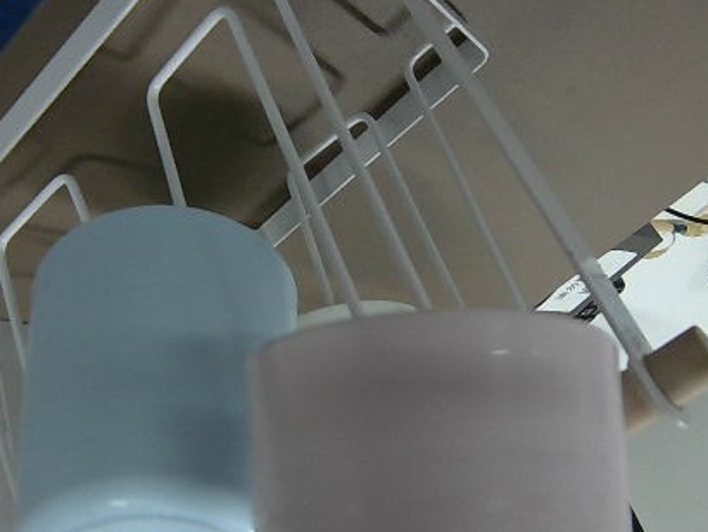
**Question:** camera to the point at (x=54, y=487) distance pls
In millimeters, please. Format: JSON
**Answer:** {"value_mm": 167}

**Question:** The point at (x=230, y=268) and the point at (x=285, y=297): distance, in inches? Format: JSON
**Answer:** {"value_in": 0.9}

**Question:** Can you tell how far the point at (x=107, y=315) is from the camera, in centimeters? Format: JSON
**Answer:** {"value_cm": 19.3}

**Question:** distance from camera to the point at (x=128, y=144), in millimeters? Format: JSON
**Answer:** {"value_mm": 293}

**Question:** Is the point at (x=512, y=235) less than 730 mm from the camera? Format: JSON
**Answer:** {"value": true}

